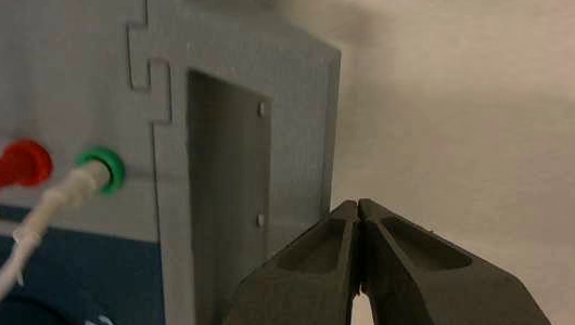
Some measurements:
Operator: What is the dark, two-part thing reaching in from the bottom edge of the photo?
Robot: It is the pair of fingers of the gripper.
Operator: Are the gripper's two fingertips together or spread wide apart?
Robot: The two fingertips are together, so the gripper looks closed.
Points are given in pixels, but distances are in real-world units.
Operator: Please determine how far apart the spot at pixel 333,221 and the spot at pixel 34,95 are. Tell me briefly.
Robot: Estimated: 9.3 centimetres.
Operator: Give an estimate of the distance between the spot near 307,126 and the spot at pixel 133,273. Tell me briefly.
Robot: I get 7.3 centimetres.
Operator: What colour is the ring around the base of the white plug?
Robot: Green.
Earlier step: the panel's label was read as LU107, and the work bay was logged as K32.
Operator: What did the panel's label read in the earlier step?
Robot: The panel's label read LU107.
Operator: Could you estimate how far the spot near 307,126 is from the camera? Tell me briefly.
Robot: Its depth is about 12.2 centimetres.
